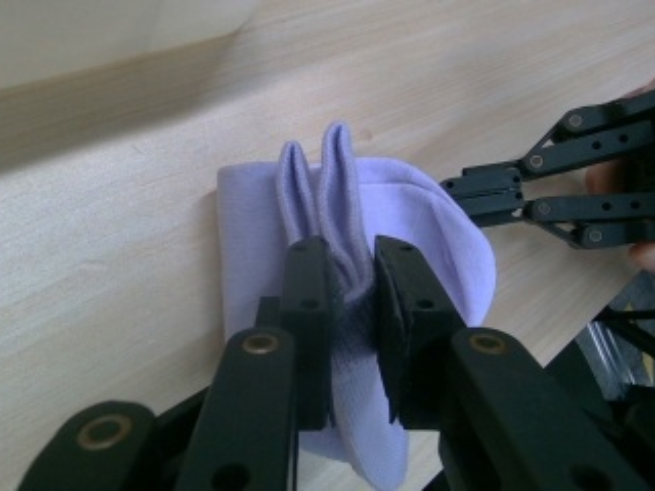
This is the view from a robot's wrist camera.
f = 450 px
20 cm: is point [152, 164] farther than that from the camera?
no
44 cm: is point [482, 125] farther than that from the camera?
no
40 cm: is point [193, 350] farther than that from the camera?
no
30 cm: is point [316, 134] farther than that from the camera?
no
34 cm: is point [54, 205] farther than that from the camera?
no
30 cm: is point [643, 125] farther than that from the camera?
no
